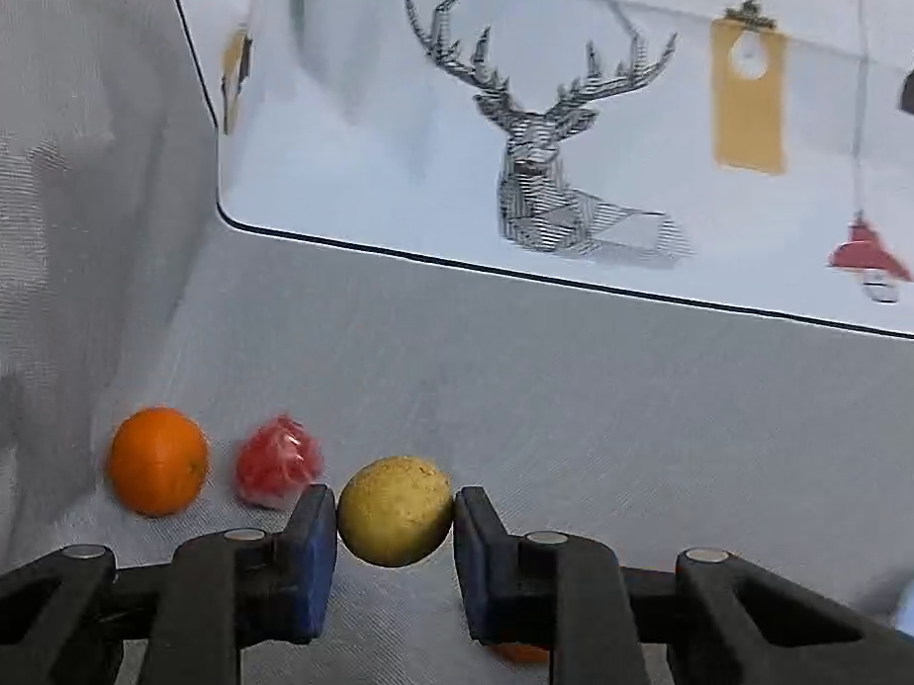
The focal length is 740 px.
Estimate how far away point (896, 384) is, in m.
0.363
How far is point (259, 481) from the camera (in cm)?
24.5
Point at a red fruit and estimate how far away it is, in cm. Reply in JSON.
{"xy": [280, 457], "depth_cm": 24.4}
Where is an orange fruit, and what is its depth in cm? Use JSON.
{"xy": [159, 452], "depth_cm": 23.5}
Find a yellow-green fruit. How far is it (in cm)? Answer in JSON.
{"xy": [396, 510], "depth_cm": 14.0}
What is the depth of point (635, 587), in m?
0.094
